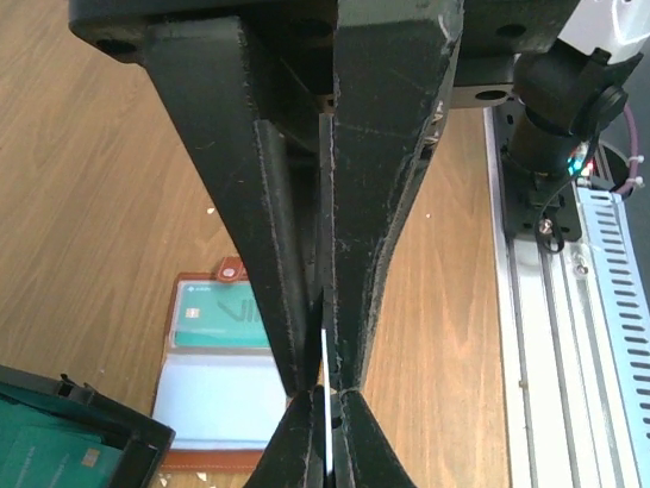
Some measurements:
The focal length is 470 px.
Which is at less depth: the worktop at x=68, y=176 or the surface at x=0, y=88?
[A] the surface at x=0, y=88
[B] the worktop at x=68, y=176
B
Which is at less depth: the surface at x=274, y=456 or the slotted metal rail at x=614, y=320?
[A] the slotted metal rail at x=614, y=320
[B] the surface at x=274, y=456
B
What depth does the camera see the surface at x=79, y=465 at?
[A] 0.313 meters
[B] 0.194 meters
A
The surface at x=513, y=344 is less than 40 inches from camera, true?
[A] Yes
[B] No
A
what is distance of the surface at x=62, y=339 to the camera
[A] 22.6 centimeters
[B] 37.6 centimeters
B
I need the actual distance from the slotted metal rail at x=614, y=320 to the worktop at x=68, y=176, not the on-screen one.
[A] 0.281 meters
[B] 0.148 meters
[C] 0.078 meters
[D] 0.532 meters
D
